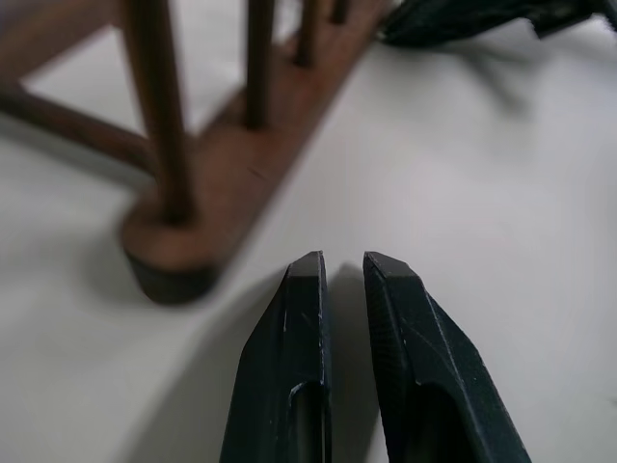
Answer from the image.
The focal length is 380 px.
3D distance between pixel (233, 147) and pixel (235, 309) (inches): 1.8
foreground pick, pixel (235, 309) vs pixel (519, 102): pixel (235, 309)
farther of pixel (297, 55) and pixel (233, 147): pixel (297, 55)
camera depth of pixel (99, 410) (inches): 3.1
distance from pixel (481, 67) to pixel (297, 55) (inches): 4.3
